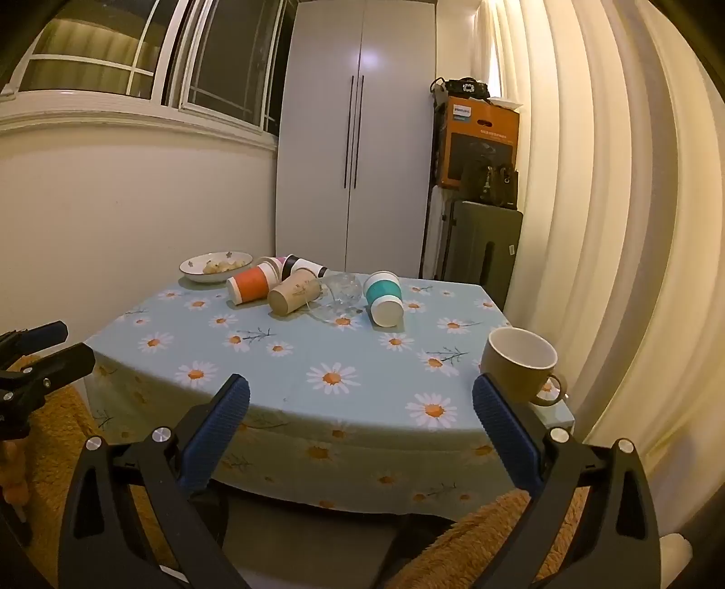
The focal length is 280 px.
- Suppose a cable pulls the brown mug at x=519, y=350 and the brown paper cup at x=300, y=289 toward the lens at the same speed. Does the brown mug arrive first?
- yes
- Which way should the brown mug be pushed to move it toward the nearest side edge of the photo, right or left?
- right
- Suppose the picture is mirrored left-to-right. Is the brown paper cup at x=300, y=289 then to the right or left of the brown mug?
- right
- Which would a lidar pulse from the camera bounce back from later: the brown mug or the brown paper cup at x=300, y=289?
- the brown paper cup
